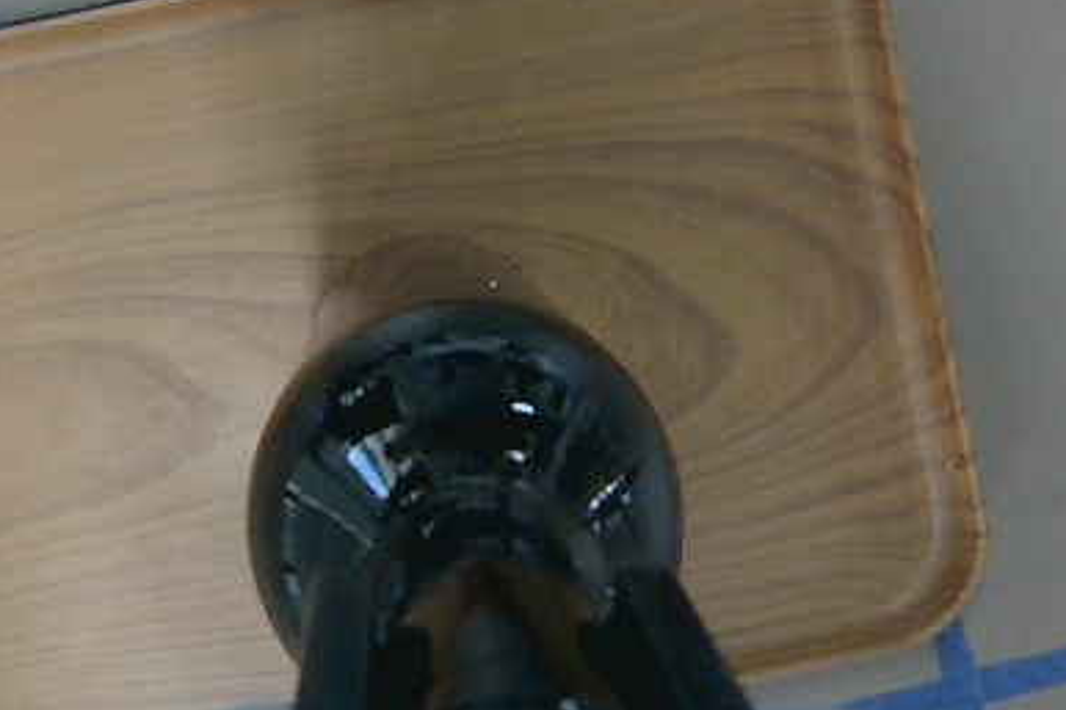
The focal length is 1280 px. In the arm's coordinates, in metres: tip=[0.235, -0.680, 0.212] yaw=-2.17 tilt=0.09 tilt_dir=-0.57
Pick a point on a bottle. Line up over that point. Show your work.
Bottle: at (459, 476)
Spot straight below the gripper: (495, 648)
Gap right in the image ≈ -0.004 m
Gap up in the image ≈ 0.016 m
Image right, in the arm's axes = (cos(yaw), sin(yaw)) = (cos(-2.17), sin(-2.17)) = (-0.564, -0.826)
Image up, in the arm's axes = (-sin(yaw), cos(yaw)) = (0.826, -0.564)
Move = gap right × image right + gap up × image up = -0.004 × (-0.564, -0.826) + 0.016 × (0.826, -0.564) = (0.015, -0.006) m
Target = tip + move = (0.235, -0.680) + (0.015, -0.006) = (0.250, -0.686) m
Length of the move = √(0.015² + (-0.006)²) = 0.016 m
Lined up before the move (within 0.02 m)? 0.016 < 0.02, so yes
